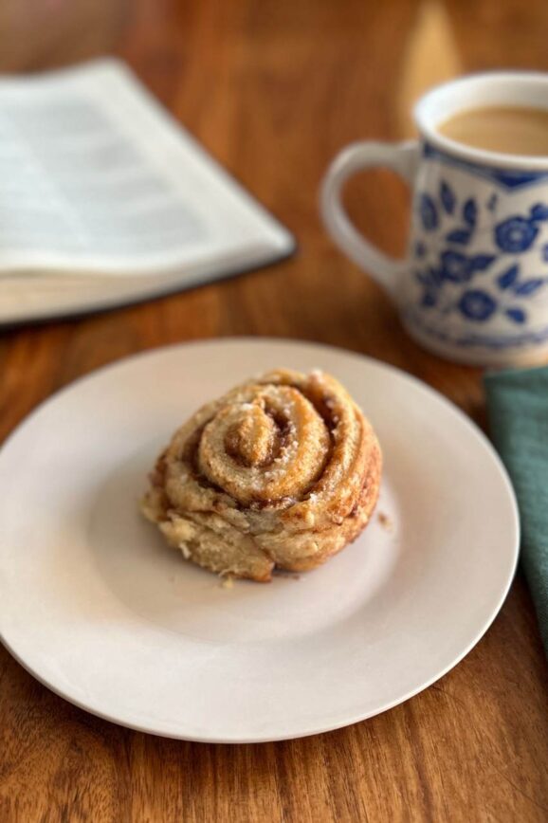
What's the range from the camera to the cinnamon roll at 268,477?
approximately 48.1cm
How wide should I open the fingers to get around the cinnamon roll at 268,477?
approximately 8.8cm
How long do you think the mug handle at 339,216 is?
approximately 6.7cm
